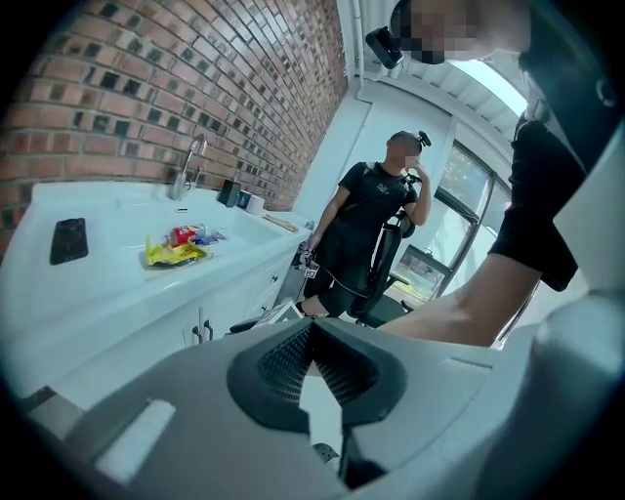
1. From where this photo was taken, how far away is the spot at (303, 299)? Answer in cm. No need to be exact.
112 cm
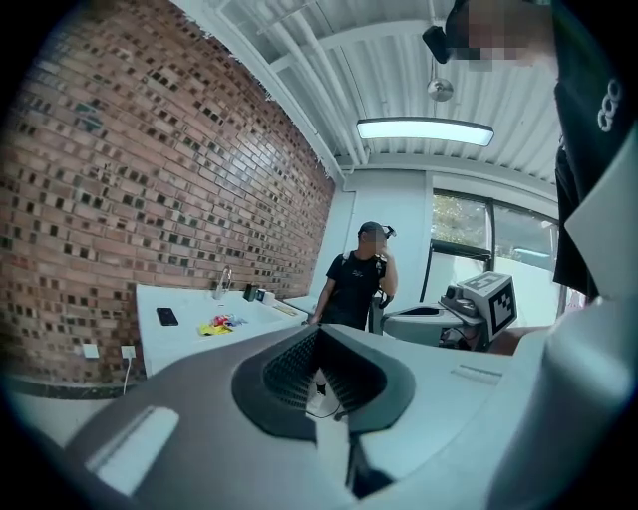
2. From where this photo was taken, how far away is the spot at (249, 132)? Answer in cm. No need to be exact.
89 cm
